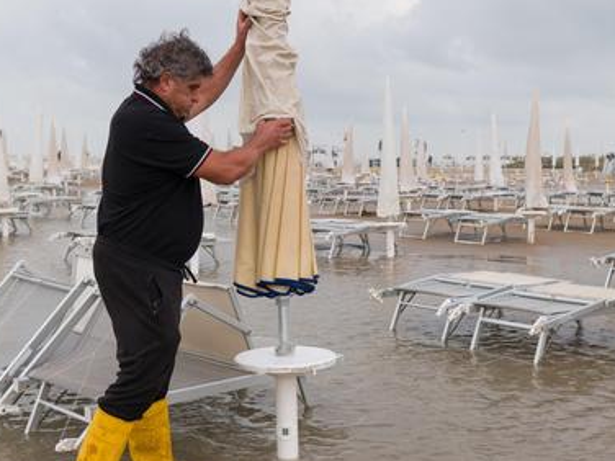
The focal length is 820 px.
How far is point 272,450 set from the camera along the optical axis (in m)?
4.04

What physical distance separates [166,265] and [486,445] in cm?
201

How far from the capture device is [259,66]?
3442 millimetres

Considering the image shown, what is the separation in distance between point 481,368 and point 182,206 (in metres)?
3.28

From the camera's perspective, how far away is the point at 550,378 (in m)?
5.54

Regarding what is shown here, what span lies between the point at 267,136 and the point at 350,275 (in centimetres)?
722

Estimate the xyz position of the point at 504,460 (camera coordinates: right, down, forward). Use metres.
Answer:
(0.95, 1.11, 3.97)

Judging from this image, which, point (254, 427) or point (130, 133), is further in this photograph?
point (254, 427)

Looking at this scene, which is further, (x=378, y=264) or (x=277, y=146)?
(x=378, y=264)

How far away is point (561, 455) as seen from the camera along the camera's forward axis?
404cm

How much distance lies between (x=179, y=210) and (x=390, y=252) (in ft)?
30.7

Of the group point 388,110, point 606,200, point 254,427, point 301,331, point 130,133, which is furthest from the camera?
point 606,200

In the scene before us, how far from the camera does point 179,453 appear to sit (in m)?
4.00

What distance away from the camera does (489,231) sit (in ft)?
54.6

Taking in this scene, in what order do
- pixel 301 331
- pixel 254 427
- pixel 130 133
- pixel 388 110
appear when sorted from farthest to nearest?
1. pixel 388 110
2. pixel 301 331
3. pixel 254 427
4. pixel 130 133

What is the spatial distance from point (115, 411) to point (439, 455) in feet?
5.50

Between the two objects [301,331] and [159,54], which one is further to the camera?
[301,331]

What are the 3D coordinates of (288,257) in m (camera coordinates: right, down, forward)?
(-0.08, 0.12, 3.51)

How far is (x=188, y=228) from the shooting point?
127 inches

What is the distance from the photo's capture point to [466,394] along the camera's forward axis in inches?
201

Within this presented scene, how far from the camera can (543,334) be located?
583 cm

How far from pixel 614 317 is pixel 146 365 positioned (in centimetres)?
574

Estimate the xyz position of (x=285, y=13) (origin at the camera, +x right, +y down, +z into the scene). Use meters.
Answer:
(-0.10, -0.94, 3.52)
